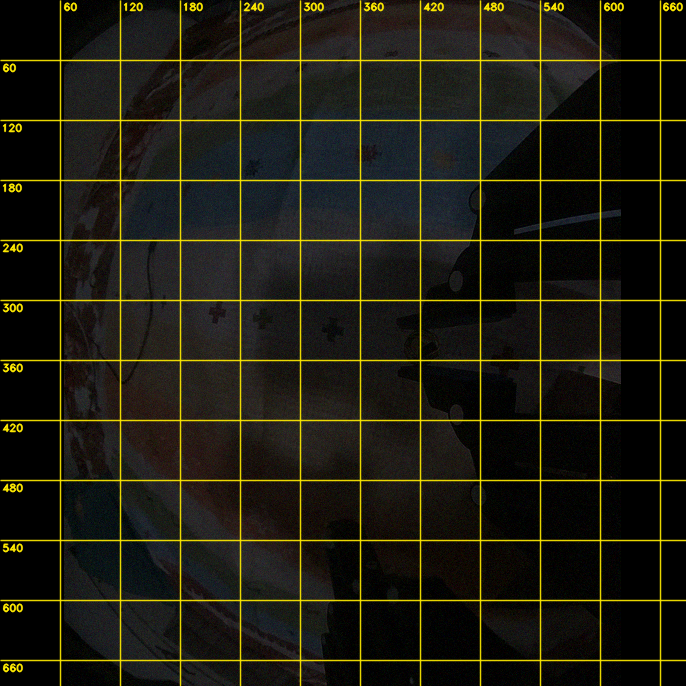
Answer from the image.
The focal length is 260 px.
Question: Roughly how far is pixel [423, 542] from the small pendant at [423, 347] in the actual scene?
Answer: From pixel [423, 542] to the small pendant at [423, 347] it is 0.150 meters.

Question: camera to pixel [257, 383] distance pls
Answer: The camera sees pixel [257, 383] at a depth of 0.198 meters.

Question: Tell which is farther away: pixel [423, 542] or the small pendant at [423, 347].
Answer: Measured from the camera, the farther of pixel [423, 542] and the small pendant at [423, 347] is pixel [423, 542].

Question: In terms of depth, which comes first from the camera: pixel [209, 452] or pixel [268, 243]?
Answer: Of pixel [209, 452] and pixel [268, 243], the one in front from the camera's view is pixel [268, 243].

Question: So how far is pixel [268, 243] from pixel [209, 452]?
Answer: The real-world distance between pixel [268, 243] and pixel [209, 452] is approximately 0.204 meters.

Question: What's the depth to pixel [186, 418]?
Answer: The range from the camera to pixel [186, 418] is 0.236 meters.

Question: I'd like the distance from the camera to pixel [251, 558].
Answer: Looking through the camera, pixel [251, 558] is about 0.207 meters away.

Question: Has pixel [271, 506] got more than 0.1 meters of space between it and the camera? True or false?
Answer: True

